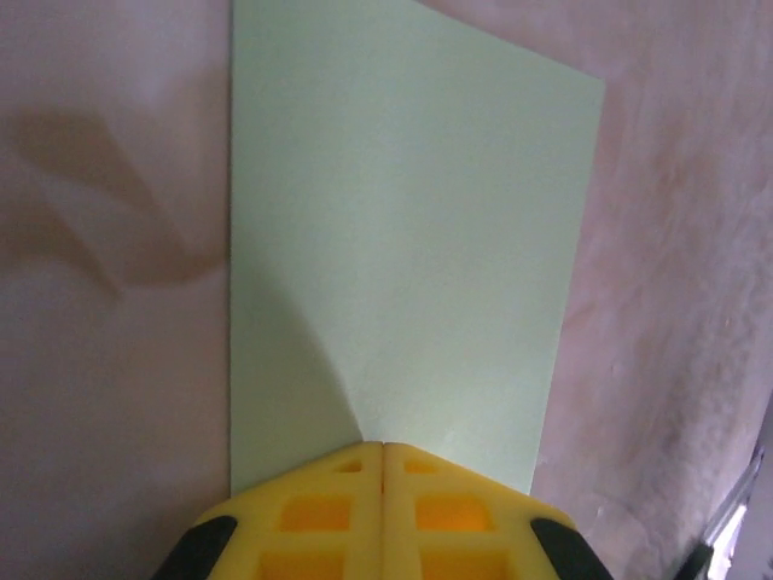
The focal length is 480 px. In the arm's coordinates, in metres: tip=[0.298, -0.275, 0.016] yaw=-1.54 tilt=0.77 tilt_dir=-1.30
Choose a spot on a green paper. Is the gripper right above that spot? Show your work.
Green paper: pixel (414, 151)
Going straight down, the gripper lands at: (376, 463)
Gap right in the picture: about 0.008 m
Gap up in the picture: about 0.060 m
Picture right, in the arm's axes = (cos(yaw), sin(yaw)) = (cos(-1.54), sin(-1.54)) = (0.031, -1.000)
Picture up, in the arm's axes = (-sin(yaw), cos(yaw)) = (1.000, 0.031)
Move = gap right * picture right + gap up * picture up = 0.008 * (0.031, -1.000) + 0.060 * (1.000, 0.031) = (0.060, -0.006) m
New position = tip + move = (0.298, -0.275) + (0.060, -0.006) = (0.358, -0.281) m
Distance to move = sqrt(0.060^2 + (-0.006)^2) = 0.060 m
Lined up (within 0.02 m)? 0.060 >= 0.02, so no
